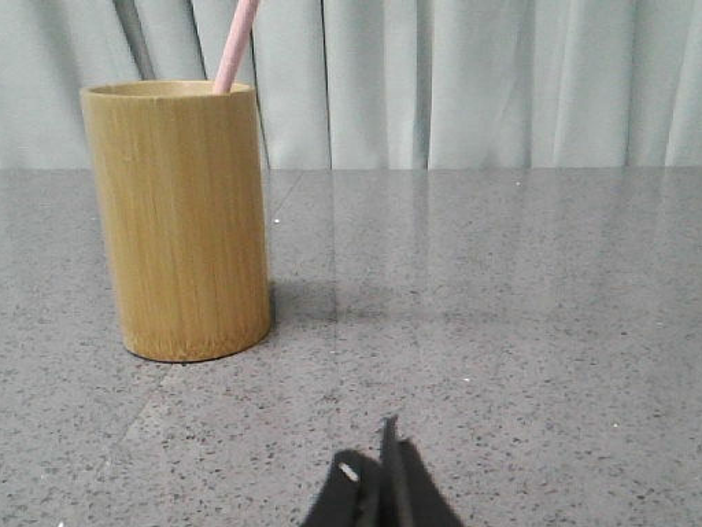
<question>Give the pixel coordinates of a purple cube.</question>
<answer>Not in the image.</answer>
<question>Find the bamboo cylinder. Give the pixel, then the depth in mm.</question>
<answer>(185,216), 315 millimetres</answer>
